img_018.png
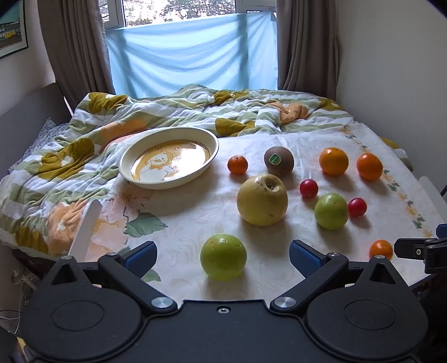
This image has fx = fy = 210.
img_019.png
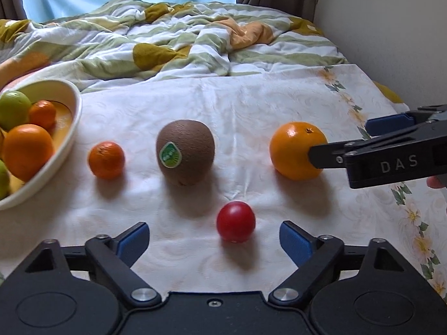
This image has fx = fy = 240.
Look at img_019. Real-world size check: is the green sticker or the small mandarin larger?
small mandarin

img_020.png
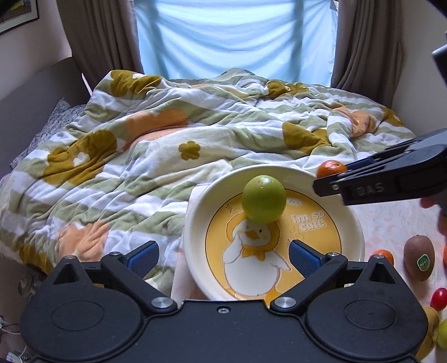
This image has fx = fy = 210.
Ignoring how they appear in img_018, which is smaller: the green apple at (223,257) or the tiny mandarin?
tiny mandarin

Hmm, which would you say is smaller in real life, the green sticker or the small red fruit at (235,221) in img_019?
green sticker

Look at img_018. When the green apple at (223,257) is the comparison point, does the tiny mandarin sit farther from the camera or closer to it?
farther

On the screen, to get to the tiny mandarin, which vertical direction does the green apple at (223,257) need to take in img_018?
up

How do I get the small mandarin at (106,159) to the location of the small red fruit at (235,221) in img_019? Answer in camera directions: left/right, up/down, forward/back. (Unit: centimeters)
right 10.9, down 4.7 and back 2.1

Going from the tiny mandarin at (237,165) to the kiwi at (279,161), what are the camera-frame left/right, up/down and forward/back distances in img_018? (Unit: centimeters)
right 6.7, up 0.4 and back 1.6

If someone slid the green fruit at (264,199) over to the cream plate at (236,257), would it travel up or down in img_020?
down

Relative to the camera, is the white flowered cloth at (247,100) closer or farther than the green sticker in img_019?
farther

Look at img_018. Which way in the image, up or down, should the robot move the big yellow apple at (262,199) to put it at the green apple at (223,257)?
down

